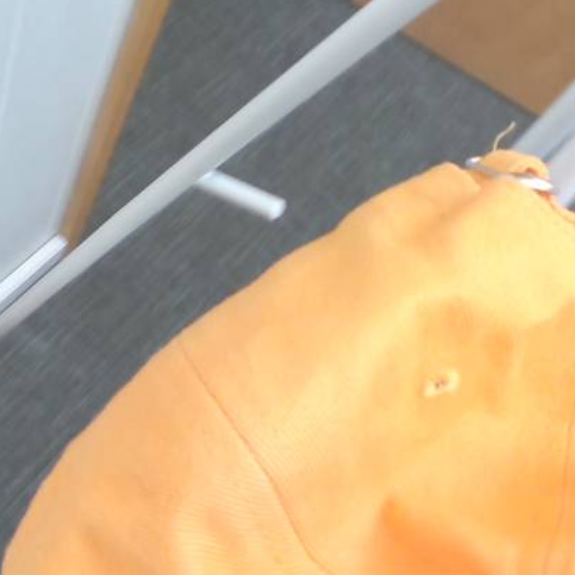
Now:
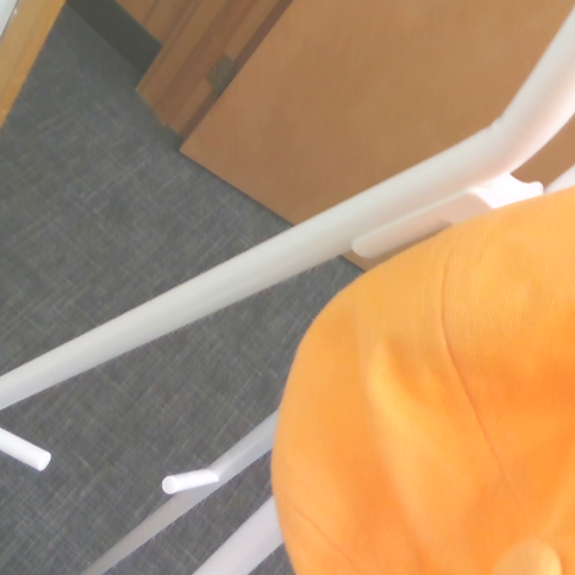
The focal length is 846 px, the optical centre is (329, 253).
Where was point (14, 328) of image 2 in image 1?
hidden
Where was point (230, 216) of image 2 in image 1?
[403, 66]
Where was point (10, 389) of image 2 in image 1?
[246, 123]
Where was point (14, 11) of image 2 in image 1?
out of view
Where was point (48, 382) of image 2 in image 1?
[285, 105]
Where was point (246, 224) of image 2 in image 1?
[421, 75]
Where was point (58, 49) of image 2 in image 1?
out of view
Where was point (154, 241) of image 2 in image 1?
[330, 93]
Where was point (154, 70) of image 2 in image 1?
out of view
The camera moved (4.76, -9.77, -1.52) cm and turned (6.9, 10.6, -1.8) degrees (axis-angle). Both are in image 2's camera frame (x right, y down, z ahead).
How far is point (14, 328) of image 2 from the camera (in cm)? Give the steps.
Same point in image 1: hidden, so can't triangulate
Estimated depth ≈ 146.9 cm
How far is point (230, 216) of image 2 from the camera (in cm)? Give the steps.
Same point in image 1: (403, 66)
Lens distortion: small
Without the rotation = (403, 66) rotated by (-6.9, -10.6, 1.8) degrees = (250, 171)
Shift in y = 171 − 216 = -45 px
Pixels from centre = 171 − 253 = -82 px
Depth = (focal length × move down − pixels from centre × move ahead) ÷ shift = (846 × (-9.77) − (-82) × (-1.52)) ÷ (-45) = (-8265.42 − 124.64) ÷ (-45) = -8390.06 ÷ (-45) = 186.4 cm
